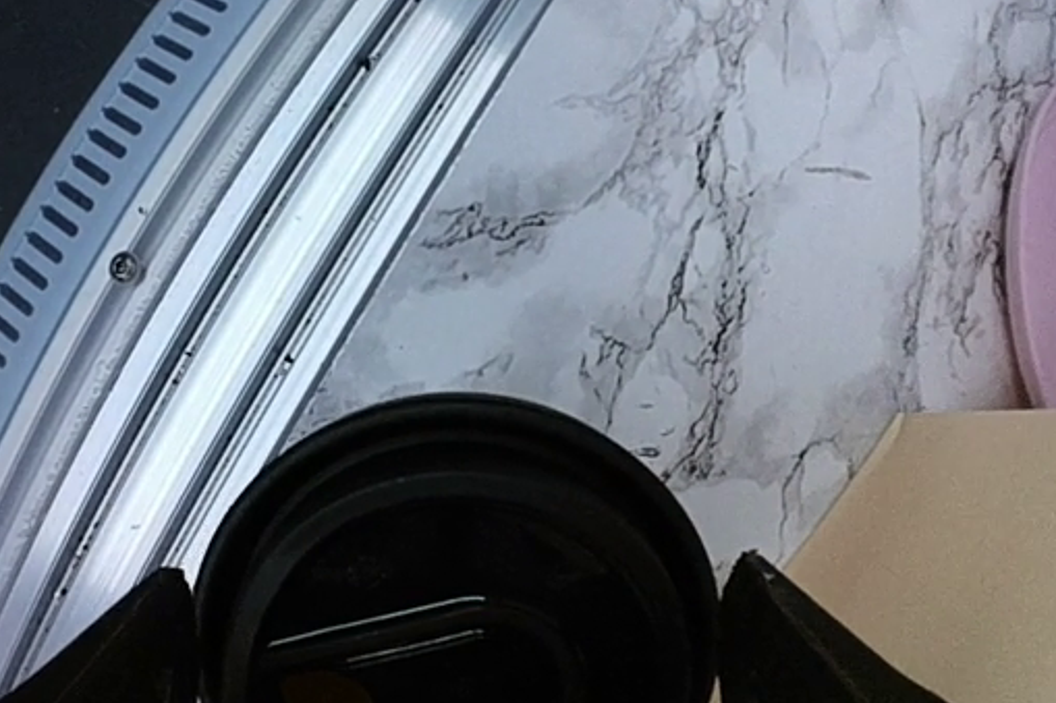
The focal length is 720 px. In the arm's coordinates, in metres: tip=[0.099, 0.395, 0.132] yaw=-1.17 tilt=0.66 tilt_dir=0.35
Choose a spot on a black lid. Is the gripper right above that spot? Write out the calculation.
Black lid: at (457, 575)
Where the gripper would land: (459, 613)
Gap right in the image ≈ 0.000 m
Gap up in the image ≈ 0.007 m
Image right, in the arm's axes = (cos(yaw), sin(yaw)) = (cos(-1.17), sin(-1.17)) = (0.390, -0.921)
Image up, in the arm's axes = (-sin(yaw), cos(yaw)) = (0.921, 0.390)
Move = gap right · image right + gap up · image up = 0.000 · (0.390, -0.921) + 0.007 · (0.921, 0.390) = (0.006, 0.003) m
Target = tip + move = (0.099, 0.395) + (0.006, 0.003) = (0.105, 0.398) m
Length of the move = √(0.006² + 0.003²) = 0.007 m
Lined up (within 0.02 m)? 0.007 < 0.02, so yes
